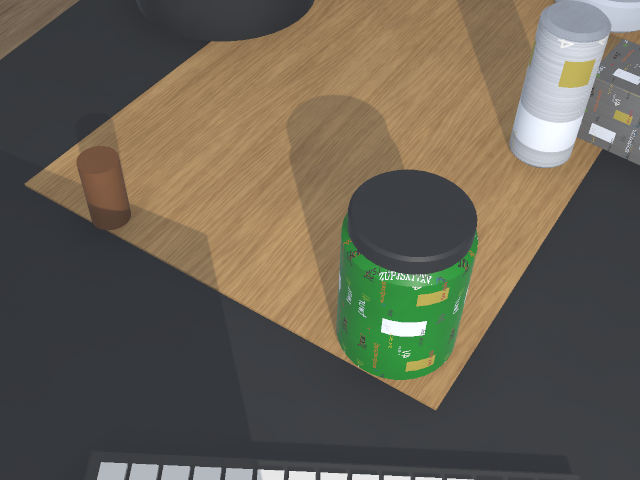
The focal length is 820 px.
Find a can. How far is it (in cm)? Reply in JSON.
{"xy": [558, 82], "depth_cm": 63.6}
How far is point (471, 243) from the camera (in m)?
0.49
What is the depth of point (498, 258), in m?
0.64
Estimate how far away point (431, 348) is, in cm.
53.2
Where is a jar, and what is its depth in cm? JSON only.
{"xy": [404, 272], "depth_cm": 47.6}
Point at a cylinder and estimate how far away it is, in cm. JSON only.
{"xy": [104, 187], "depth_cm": 61.4}
